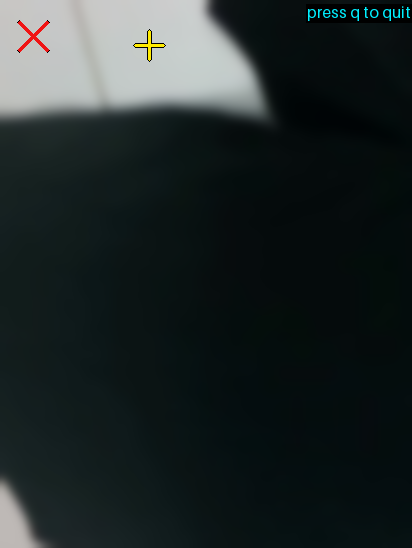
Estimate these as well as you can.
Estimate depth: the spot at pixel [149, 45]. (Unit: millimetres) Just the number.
300
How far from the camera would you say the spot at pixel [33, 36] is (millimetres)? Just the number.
335
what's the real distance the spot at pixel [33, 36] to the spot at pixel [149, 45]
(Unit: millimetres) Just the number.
81
